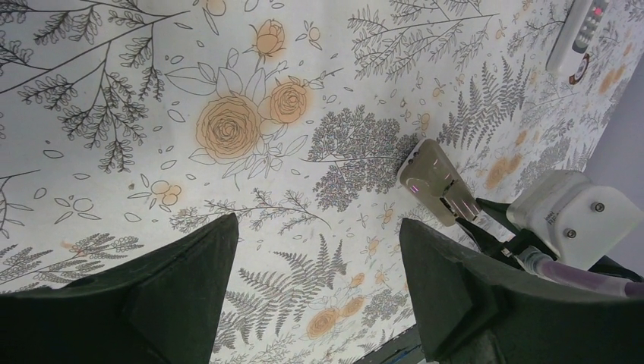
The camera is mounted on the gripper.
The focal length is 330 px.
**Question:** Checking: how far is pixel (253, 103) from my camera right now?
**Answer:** Approx. 0.194 metres

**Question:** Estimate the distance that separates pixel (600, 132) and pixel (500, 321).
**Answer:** Approx. 0.733 metres

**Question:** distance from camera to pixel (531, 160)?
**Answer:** Approx. 0.475 metres

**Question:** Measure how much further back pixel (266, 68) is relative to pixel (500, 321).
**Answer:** Approx. 0.123 metres

